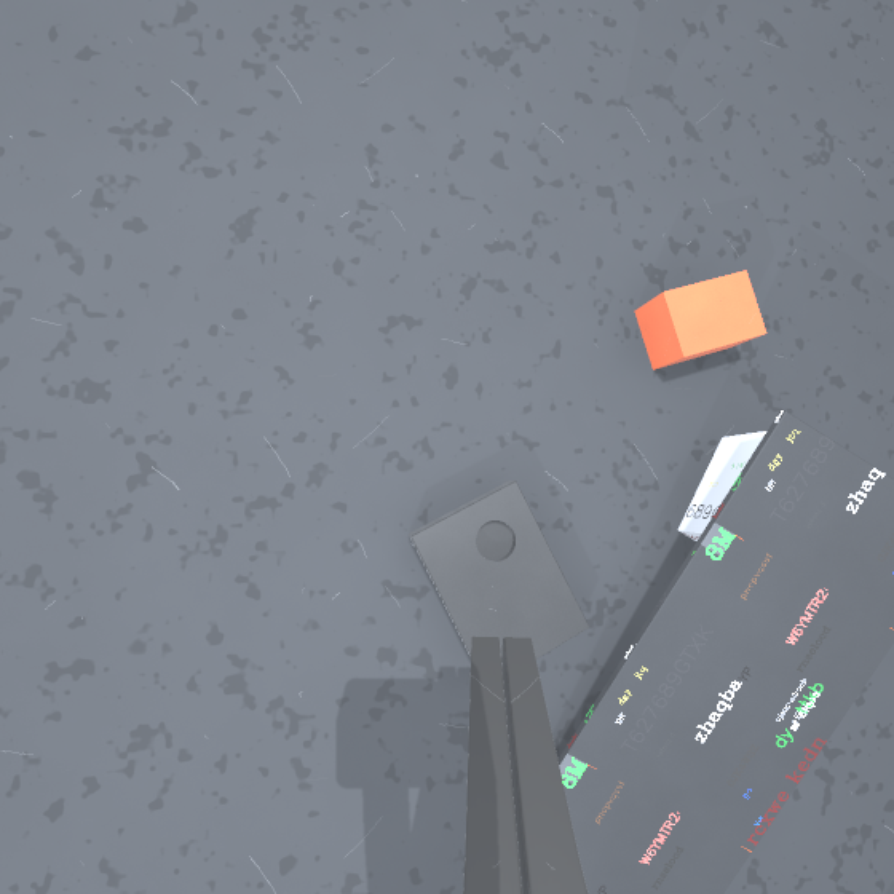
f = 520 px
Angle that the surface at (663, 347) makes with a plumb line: 0 deg
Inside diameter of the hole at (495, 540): 18mm
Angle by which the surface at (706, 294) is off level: 0 deg
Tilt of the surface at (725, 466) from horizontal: 90 deg
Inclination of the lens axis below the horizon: 80 deg
